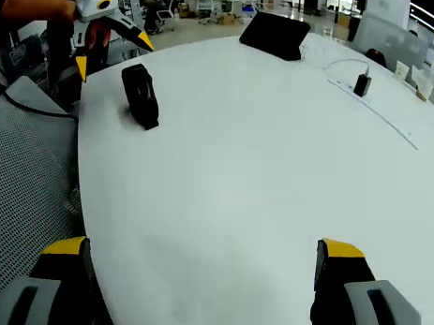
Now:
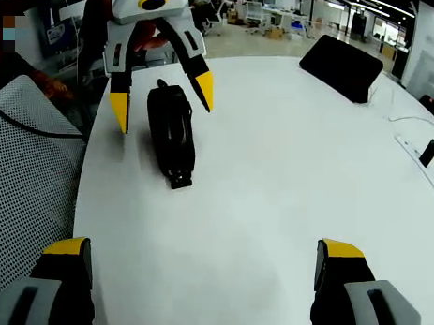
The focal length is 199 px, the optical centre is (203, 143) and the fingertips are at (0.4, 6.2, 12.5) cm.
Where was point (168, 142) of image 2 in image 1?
[138, 97]
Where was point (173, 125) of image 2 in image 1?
[141, 85]
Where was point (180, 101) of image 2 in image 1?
[142, 72]
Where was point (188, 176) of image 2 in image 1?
[156, 120]
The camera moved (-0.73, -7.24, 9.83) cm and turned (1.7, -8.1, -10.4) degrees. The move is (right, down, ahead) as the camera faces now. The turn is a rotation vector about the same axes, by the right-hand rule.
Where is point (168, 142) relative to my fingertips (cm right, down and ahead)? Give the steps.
Same point in image 1: (138, 97)
Lens distortion: too large to triangulate
Depth by eye ≈ 21.4 cm
Right of the camera = (x - centre x) · depth / focal length = (168 - 203) · 21.4 / 199 = -3.8 cm
Down from the camera = (y - centre y) · depth / focal length = (142 - 143) · 21.4 / 199 = -0.1 cm
Offset = (right, down, depth) - fingertips = (-3.8, -0.1, 21.4) - (0.4, 6.2, 12.5) = (-4.2, -6.3, 8.9) cm
If I closed now, would that point be between the fingertips? no
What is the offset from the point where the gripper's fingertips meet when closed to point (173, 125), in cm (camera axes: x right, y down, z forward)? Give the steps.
Same point in image 1: (141, 85)
Lens distortion: too large to triangulate
Depth by eye ≈ 21.6 cm
Right of the camera = (x - centre x) · depth / focal length = (173 - 203) · 21.6 / 199 = -3.3 cm
Down from the camera = (y - centre y) · depth / focal length = (125 - 143) · 21.6 / 199 = -2.0 cm
Offset = (right, down, depth) - fingertips = (-3.3, -2.0, 21.6) - (0.4, 6.2, 12.5) = (-3.7, -8.2, 9.1) cm
If I closed now, would that point be between the fingertips? no
